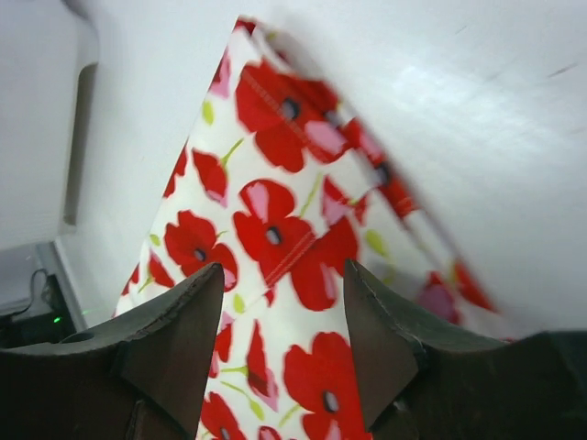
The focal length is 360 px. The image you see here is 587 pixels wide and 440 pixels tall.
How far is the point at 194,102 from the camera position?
0.261m

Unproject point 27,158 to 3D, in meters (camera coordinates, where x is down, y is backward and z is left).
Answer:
(-0.074, -0.409, 0.305)

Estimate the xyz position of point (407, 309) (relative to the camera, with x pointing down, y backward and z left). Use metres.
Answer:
(0.022, -0.092, -0.029)

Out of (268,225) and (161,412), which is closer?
(161,412)

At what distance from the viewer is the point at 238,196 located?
20.3 centimetres

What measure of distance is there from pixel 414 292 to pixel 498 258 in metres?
0.036

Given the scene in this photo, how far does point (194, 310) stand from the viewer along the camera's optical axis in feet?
0.342

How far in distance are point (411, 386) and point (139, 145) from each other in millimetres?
332

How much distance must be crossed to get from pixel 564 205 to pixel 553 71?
4.2 centimetres

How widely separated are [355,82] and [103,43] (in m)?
0.339

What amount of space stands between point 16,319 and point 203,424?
43.3cm

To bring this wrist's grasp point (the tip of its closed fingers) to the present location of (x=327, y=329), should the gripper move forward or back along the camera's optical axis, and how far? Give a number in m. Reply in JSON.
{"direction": "forward", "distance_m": 0.031}

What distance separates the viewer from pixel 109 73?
374 mm

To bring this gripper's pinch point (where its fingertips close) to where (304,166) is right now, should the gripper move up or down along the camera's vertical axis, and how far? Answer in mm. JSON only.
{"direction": "up", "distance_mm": 46}

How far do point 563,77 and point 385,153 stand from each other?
0.065m

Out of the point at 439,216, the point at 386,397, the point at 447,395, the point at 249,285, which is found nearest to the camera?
the point at 447,395

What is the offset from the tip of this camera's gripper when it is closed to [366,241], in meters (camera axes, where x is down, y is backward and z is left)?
(-0.011, -0.014, -0.037)

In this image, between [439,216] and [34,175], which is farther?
[34,175]

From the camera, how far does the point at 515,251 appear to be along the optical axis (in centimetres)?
12.4

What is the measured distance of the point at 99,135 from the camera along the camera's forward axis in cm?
40.8

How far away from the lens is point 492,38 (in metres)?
0.124

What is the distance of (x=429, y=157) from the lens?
0.469 ft

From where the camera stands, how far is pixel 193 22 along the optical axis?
0.254 metres

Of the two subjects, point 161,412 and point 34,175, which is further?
point 34,175

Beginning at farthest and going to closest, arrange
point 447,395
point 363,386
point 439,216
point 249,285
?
point 249,285 > point 439,216 > point 363,386 > point 447,395

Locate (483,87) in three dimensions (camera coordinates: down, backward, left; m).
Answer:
(-0.048, -0.127, -0.067)

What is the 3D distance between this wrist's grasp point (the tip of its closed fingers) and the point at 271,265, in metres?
0.055
